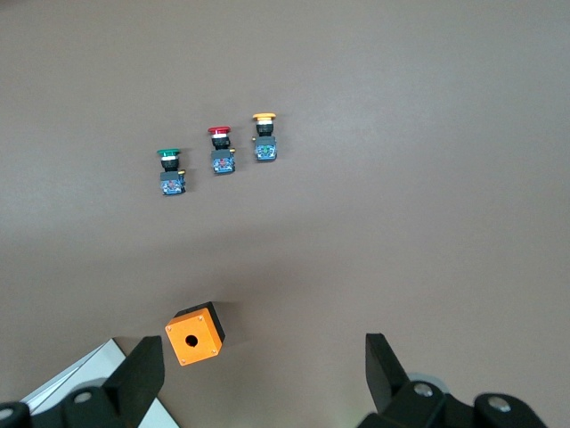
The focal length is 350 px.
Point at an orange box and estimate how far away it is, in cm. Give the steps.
Location: (195, 334)
Edge pixels: (186, 312), (204, 360)
Apparent size = √((204 - 186)² + (360 - 312)²) = 51 px
Actual size ≈ 8.8 cm
Distance from the camera = focal length × actual size / apparent size = 350 × 8.8 / 51 = 60.4 cm
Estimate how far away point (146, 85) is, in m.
0.601
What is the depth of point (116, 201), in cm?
63.2
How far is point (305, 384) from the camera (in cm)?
67.7
